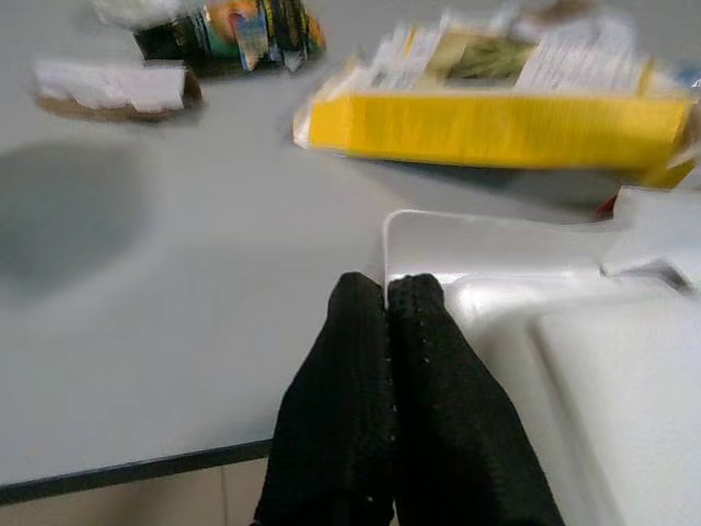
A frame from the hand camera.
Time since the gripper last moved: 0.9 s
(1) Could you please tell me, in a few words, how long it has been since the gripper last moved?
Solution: 0.9 s
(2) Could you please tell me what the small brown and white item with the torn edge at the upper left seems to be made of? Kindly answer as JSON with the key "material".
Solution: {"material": "cardboard"}
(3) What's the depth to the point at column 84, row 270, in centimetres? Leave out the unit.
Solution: 17.6
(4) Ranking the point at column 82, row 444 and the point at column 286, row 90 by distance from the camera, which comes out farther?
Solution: point at column 286, row 90
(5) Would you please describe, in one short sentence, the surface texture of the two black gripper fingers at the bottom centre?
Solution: They have a woven, fabric-like texture.
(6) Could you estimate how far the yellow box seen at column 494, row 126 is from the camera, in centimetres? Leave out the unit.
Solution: 19.3
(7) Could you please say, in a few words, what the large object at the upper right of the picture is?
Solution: A yellow box with printing
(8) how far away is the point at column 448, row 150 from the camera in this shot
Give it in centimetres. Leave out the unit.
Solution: 20.3
